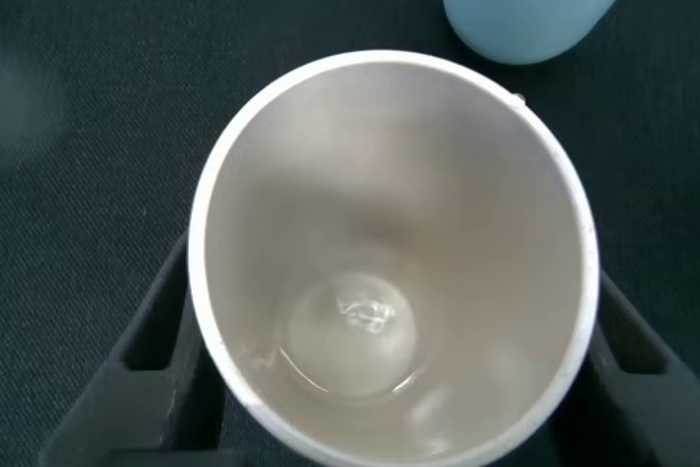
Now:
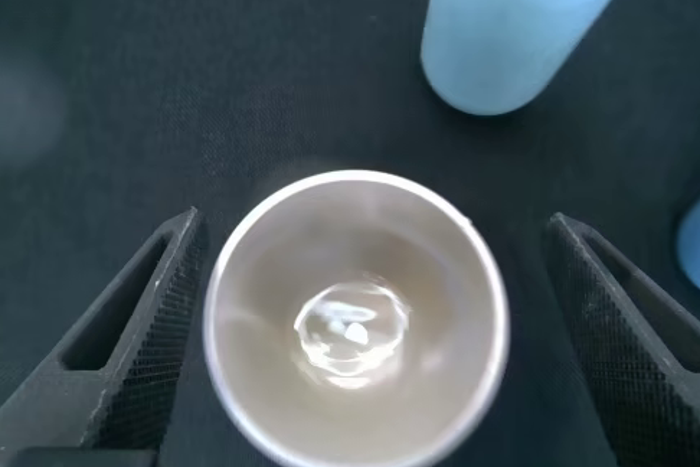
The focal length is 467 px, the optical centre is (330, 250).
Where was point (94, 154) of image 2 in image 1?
[55, 112]
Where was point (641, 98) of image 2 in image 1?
out of view
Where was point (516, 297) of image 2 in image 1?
hidden
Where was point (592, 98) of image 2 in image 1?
[644, 46]
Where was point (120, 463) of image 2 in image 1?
on the gripper
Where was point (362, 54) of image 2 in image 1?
out of view
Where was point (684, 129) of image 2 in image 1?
out of view
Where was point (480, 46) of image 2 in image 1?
out of view
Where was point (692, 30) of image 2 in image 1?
out of view
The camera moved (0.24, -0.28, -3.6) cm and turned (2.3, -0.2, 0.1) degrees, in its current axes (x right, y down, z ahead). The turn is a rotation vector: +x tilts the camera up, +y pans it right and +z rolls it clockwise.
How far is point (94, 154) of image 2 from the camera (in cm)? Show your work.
Match in image 1: (55, 112)
Lens distortion: small
Without the rotation = (55, 112) rotated by (-2.3, 0.2, -0.1) degrees = (60, 133)
Parallax in x = 60 - 94 = -34 px
Pixels from centre = 60 - 330 = -270 px
Depth = (focal length · move right - pixels from centre · move ahead) / parallax = (467 · 0.24 - (-270) · (-3.6)) / (-34) = (112.08 - 972) / (-34) = -859.92 / (-34) = 25.3 cm
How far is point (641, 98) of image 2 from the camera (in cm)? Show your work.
Match in image 1: out of view, so can't triangulate
Depth by eye ≈ 24.6 cm
